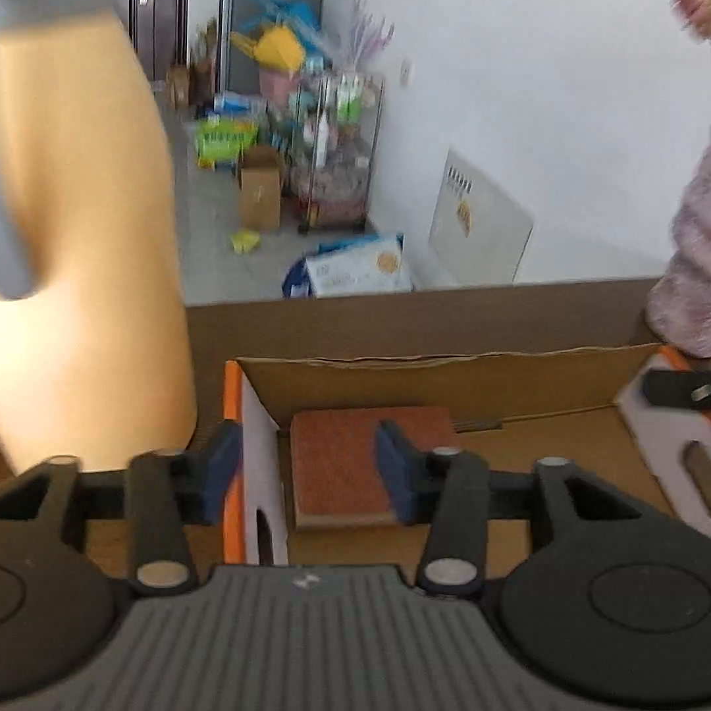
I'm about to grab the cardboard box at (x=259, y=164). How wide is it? 0.16 m
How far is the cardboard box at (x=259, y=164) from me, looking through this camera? 1.97 m
